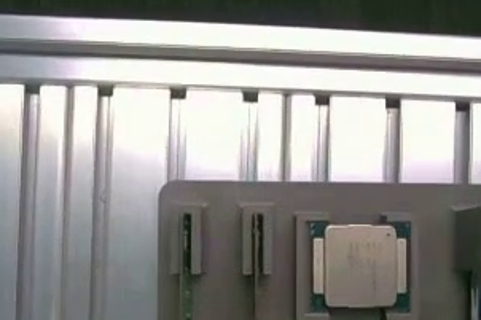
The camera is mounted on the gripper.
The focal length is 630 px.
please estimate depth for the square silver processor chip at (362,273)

around 12.8 in

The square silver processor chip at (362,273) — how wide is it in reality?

around 1.5 in

